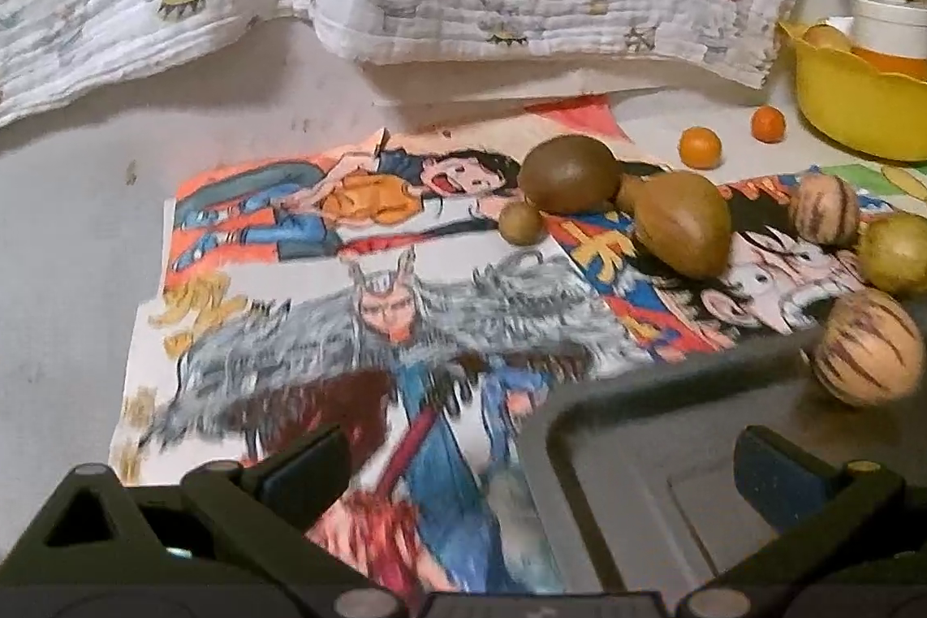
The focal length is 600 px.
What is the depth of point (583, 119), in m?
0.530
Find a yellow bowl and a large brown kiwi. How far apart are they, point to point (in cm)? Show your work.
Yellow bowl: pixel (899, 118), depth ≈ 46.3 cm
Large brown kiwi: pixel (570, 173), depth ≈ 38.7 cm
Gap in the image plane ≈ 31.6 cm
Depth gap = 46.3 − 38.7 = 7.6 cm
Straight-line distance = √(gap in the image plane² + depth gap²) = √(31.6² + 7.6²) = 32.5 cm
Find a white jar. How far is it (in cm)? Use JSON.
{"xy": [890, 26], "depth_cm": 44.9}
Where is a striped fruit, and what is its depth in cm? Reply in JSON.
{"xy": [868, 360], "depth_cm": 23.9}
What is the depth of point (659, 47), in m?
0.503
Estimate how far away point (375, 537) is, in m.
0.203
